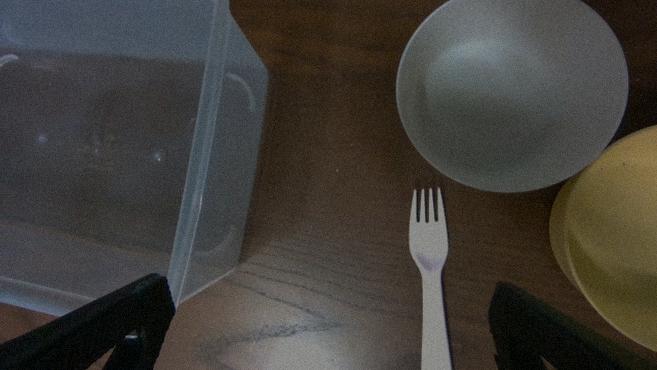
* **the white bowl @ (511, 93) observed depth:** 22.6 cm.
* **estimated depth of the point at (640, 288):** 20.4 cm.
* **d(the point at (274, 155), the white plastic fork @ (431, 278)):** 14.3 cm.
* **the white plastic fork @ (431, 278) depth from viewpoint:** 22.7 cm.
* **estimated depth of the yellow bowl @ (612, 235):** 21.0 cm.
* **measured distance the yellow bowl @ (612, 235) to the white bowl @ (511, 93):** 11.1 cm.
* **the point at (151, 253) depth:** 26.6 cm.
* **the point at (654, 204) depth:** 20.6 cm.
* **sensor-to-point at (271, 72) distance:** 26.1 cm.
